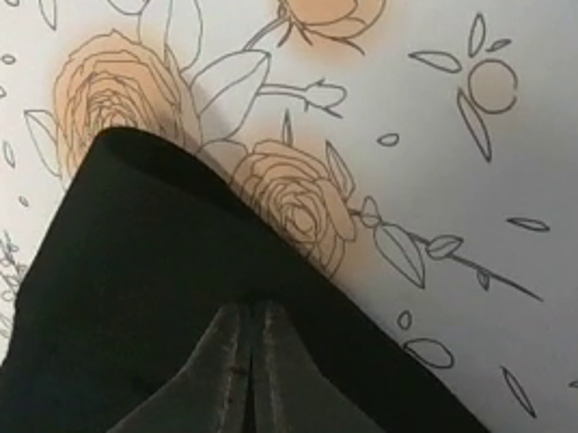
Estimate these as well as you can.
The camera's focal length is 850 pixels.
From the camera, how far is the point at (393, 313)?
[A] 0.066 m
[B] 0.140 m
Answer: B
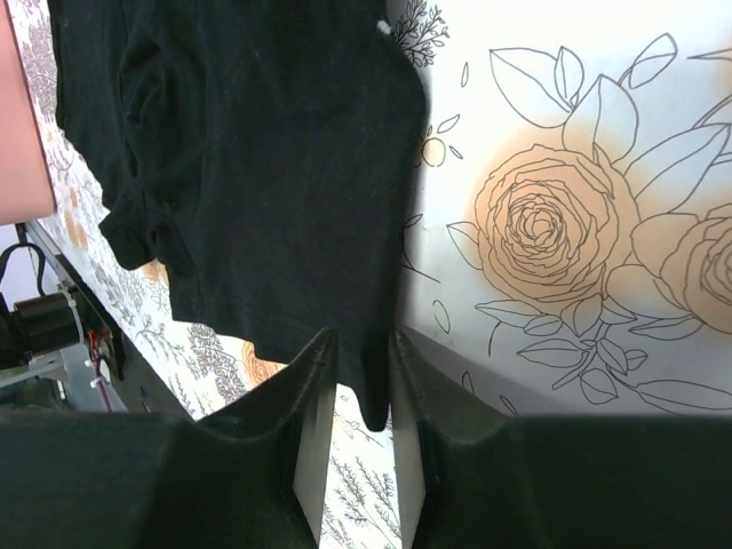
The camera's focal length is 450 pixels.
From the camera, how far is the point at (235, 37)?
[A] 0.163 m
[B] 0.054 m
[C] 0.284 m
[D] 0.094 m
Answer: A
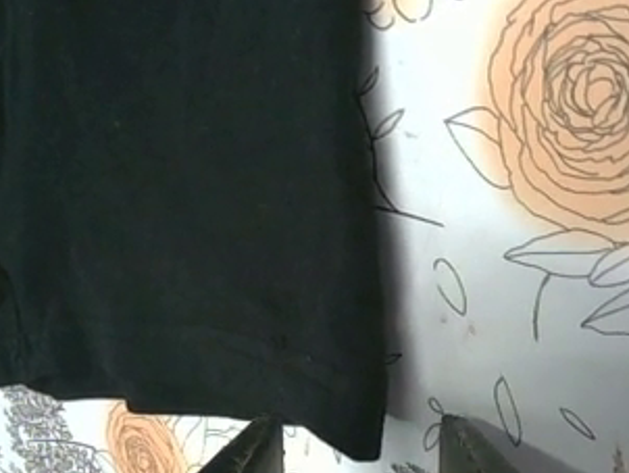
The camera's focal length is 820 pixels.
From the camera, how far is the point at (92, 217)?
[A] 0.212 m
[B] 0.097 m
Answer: A
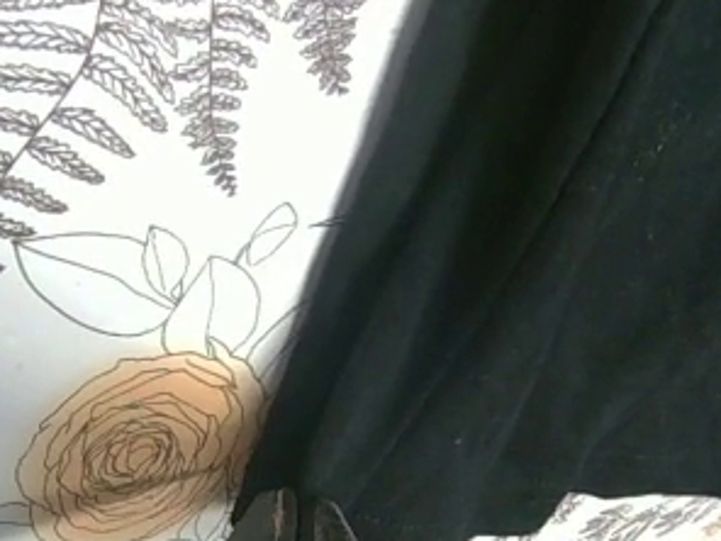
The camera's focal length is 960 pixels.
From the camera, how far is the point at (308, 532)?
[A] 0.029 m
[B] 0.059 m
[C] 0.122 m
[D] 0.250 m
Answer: C
